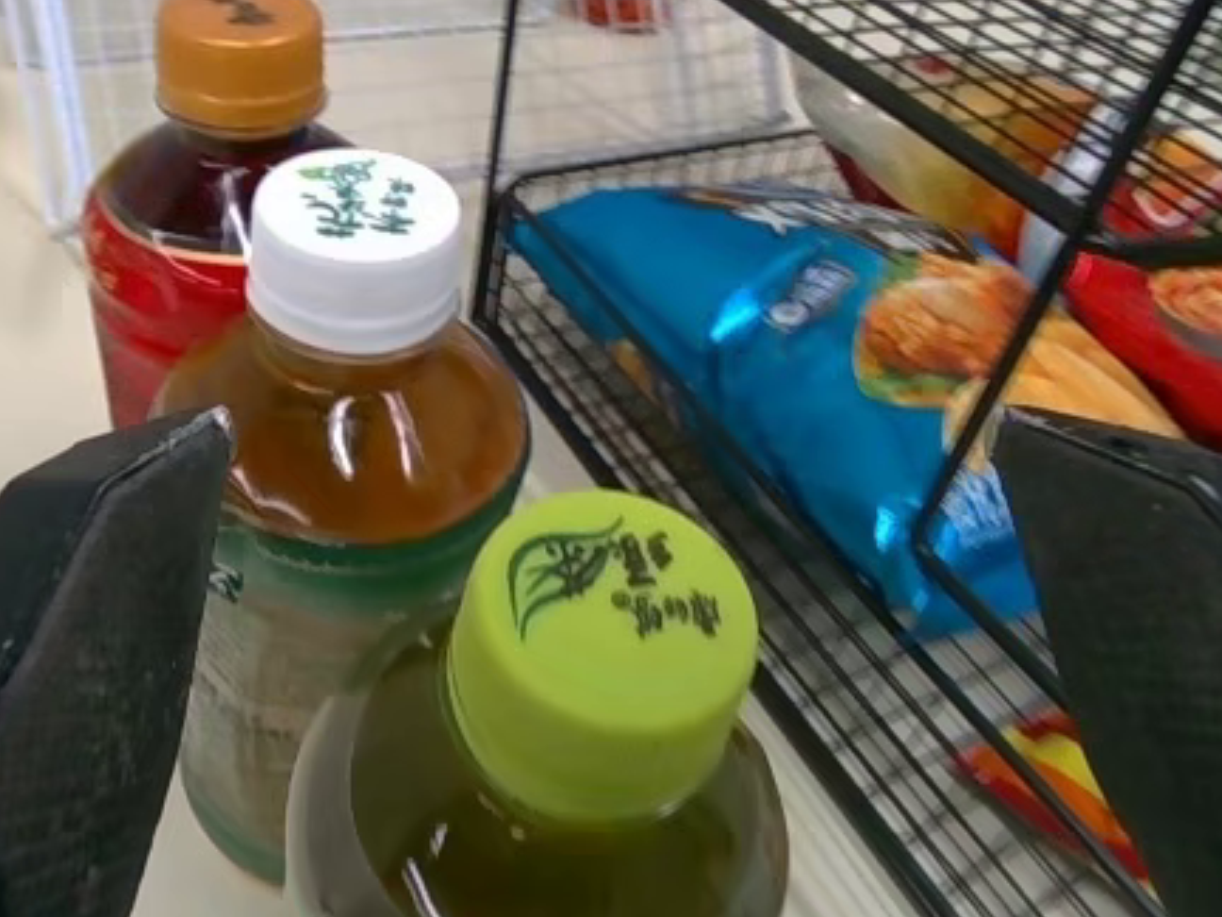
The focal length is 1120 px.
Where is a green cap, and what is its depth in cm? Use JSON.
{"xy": [606, 632], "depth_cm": 10.6}
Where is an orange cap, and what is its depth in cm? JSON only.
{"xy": [241, 43], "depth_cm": 19.1}
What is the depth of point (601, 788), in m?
0.10
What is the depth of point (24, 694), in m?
0.06
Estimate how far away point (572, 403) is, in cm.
35.0
